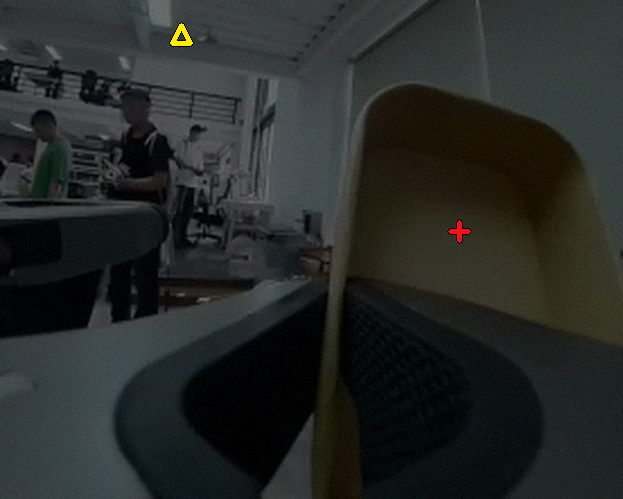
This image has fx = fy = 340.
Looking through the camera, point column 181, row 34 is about 336 centimeters away.
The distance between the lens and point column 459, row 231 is 16 centimeters.
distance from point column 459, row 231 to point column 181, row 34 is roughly 433 centimeters
